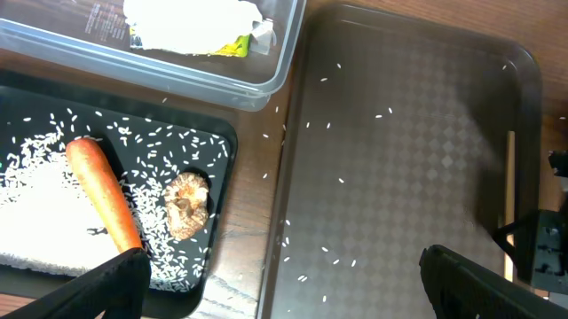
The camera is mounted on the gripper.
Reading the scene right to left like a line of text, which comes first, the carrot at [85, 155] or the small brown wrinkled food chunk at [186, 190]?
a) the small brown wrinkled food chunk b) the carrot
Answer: a)
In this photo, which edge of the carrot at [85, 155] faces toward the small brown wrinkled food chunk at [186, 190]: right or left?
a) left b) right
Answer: b)
